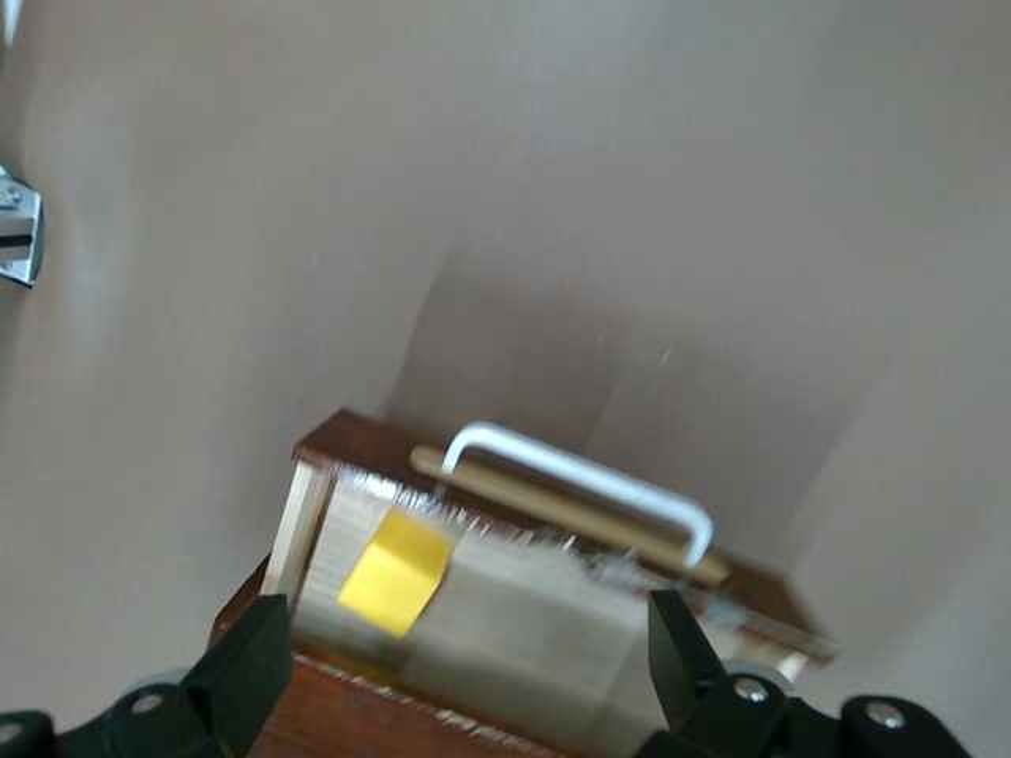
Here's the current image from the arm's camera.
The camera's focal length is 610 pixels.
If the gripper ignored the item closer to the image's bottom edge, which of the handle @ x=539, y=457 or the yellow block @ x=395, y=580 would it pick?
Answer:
the handle
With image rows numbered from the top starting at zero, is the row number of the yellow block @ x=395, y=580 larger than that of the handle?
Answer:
yes
